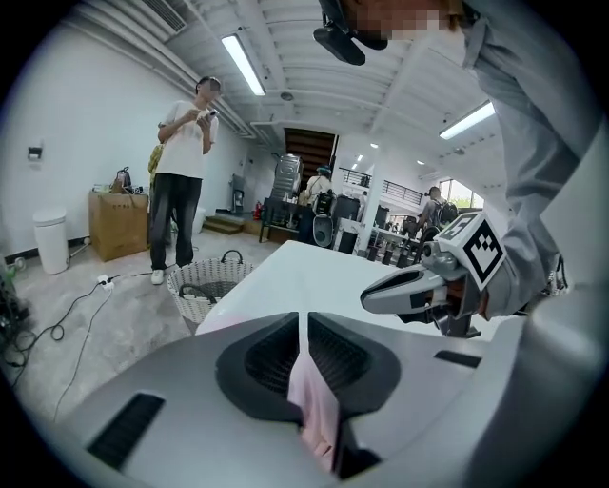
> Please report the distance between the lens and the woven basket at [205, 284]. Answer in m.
roughly 0.68 m
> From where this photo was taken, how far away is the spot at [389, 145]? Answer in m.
roughly 2.48 m
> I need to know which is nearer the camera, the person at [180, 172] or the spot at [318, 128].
the person at [180, 172]
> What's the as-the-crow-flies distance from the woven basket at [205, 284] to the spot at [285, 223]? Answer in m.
roughly 2.38 m
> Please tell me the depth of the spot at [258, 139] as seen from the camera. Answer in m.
roughly 3.58 m
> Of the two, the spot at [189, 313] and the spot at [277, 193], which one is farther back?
the spot at [277, 193]
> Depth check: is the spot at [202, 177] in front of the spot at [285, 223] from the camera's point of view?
yes
